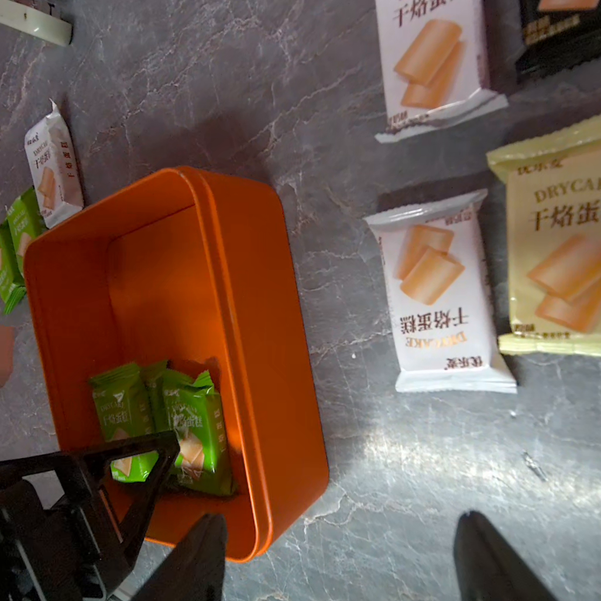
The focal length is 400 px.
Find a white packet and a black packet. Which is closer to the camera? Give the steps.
White packet: at (430, 240), depth ≈ 17.4 cm
Black packet: at (590, 13), depth ≈ 13.6 cm
Comparison: 13.6 < 17.4
Answer: black packet
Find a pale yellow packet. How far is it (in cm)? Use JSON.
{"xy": [570, 174], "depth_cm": 14.4}
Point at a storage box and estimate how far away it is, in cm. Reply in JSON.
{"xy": [164, 274], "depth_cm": 28.8}
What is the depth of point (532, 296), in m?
0.156
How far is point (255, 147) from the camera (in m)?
0.235
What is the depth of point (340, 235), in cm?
21.3
